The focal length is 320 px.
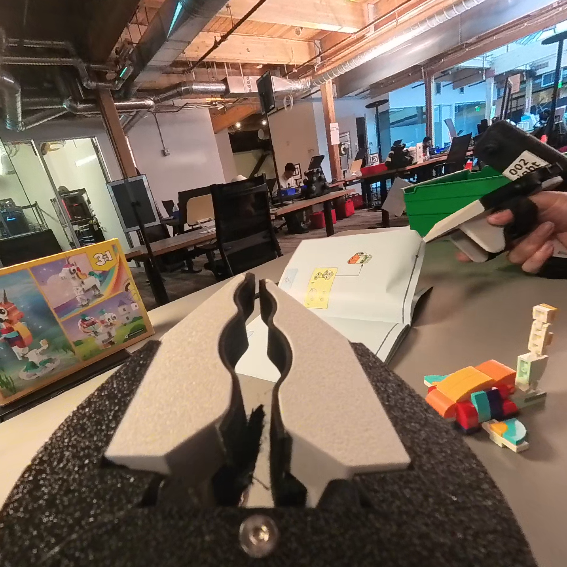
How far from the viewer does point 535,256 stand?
380 millimetres

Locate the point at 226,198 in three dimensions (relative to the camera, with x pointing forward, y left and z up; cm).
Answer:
(214.4, 38.9, 54.6)

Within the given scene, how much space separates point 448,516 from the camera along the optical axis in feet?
0.18

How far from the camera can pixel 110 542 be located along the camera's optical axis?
43 millimetres

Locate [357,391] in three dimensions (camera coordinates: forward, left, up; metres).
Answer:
(0.079, -0.018, -0.027)

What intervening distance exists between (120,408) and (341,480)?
5.1 centimetres

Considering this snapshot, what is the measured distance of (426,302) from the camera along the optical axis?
383 millimetres

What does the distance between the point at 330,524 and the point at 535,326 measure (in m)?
0.21

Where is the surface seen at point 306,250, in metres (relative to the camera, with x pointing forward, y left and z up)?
(0.443, -0.028, 0.042)

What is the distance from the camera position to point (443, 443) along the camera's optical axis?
0.07m

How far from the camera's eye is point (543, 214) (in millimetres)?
372

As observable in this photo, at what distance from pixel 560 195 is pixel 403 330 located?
22.3 centimetres

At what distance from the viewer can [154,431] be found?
2.52 inches

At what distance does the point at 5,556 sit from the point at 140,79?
551.6 cm

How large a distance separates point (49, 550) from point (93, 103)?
19.203ft

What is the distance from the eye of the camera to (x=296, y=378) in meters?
0.08

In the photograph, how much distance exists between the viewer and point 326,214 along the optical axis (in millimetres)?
3832
